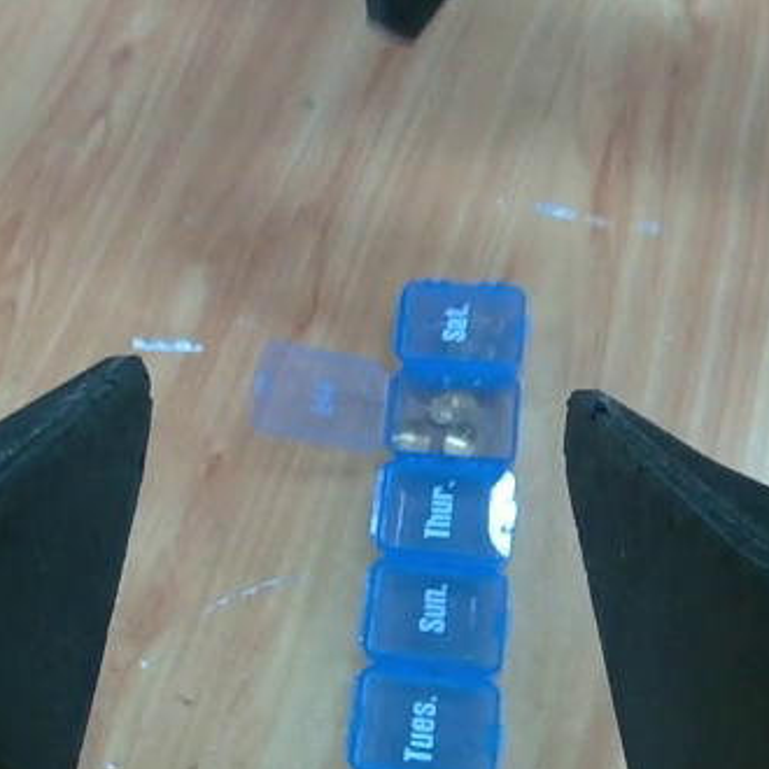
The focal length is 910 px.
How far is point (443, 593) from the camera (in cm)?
24.8
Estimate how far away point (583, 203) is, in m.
0.313
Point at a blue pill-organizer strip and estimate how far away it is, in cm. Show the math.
Pixel: (425, 721)
Opposite edges: (381, 556), (504, 567)
Apparent span = √((504 − 381)² + (567 − 556)²) = 123 px
True span ≈ 3.4 cm
Distance = focal length × true span / apparent span = 910 × 3.4 / 123 = 25.2 cm
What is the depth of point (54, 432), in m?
0.116
